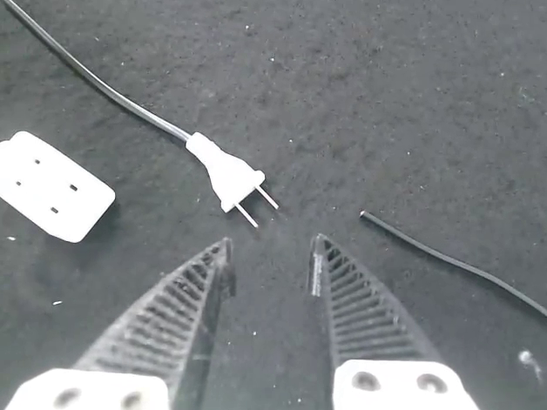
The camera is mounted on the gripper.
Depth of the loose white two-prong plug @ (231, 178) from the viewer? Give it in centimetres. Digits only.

18.2

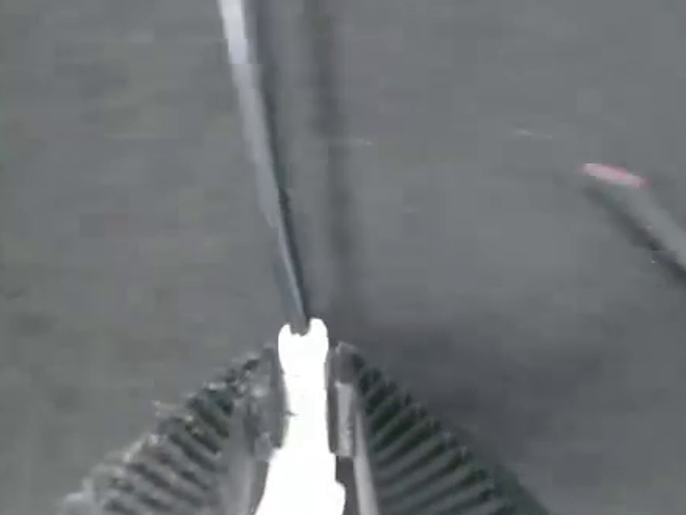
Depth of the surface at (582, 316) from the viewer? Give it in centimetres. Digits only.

12.5

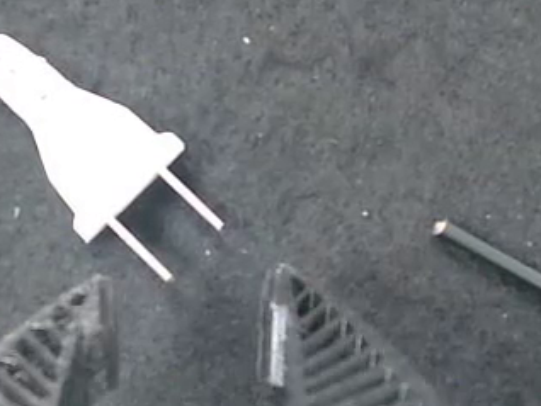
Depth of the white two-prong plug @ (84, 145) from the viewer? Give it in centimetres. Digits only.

13.5

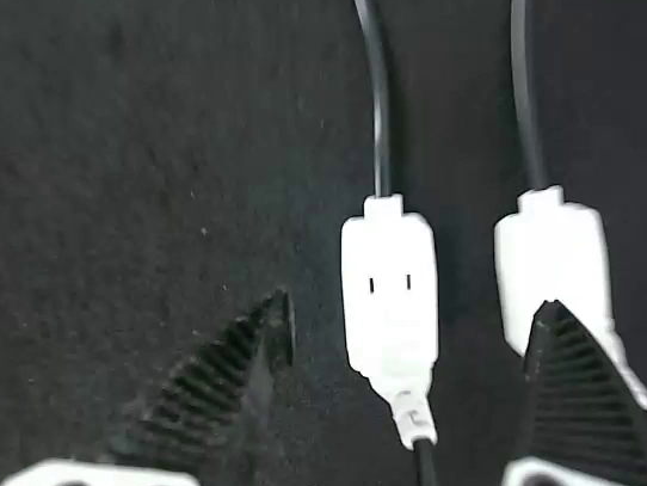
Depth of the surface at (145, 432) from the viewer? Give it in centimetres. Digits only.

8.9

